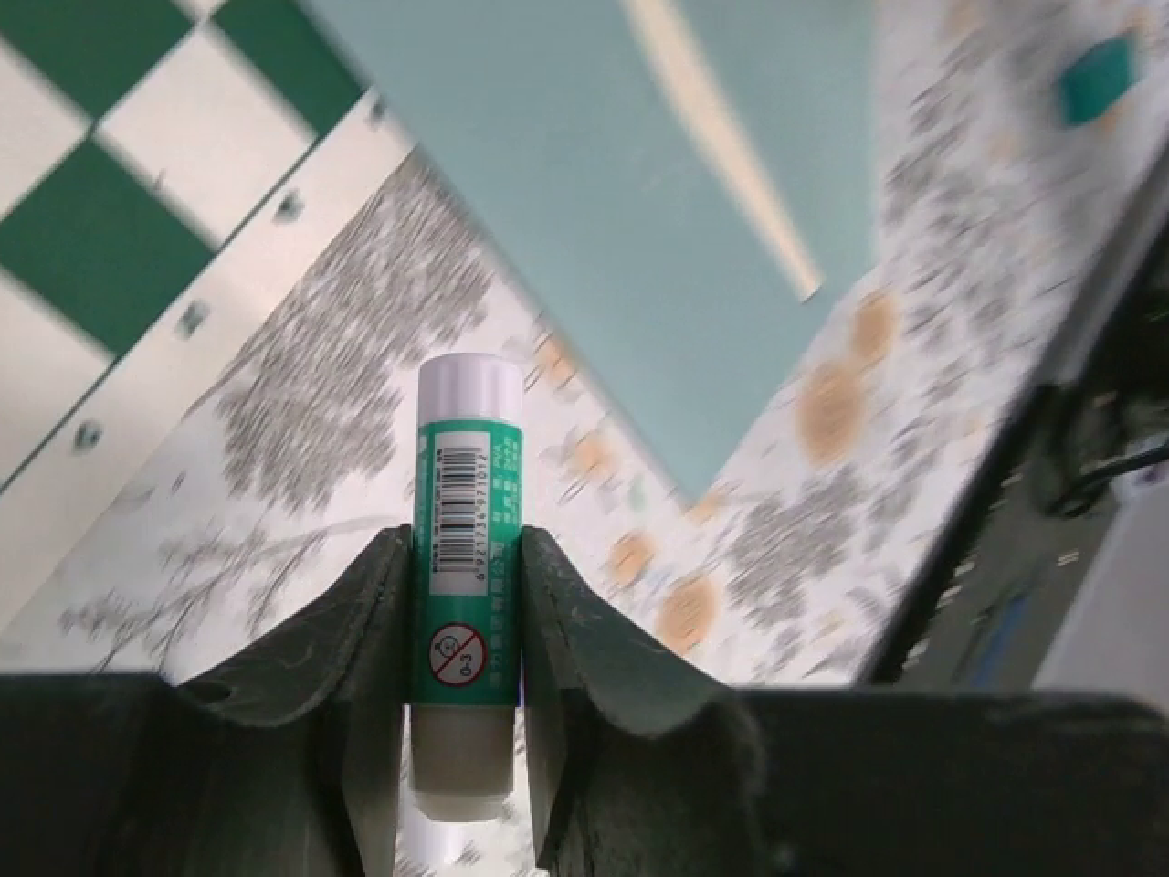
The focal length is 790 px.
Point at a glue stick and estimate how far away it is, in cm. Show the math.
Position in the image: (464, 656)
Edge pixels: (463, 821), (467, 355)
Size in pixels = sqrt((467 - 463)^2 + (821 - 355)^2) = 466 px
Actual size: about 7.8 cm
Distance = focal length * actual size / size in pixels = 790 * 7.8 / 466 = 13.2 cm
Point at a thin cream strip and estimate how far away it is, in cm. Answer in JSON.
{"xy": [669, 46], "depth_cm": 25.3}
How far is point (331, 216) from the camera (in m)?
0.204
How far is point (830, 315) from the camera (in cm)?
31.3
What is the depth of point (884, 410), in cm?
34.3
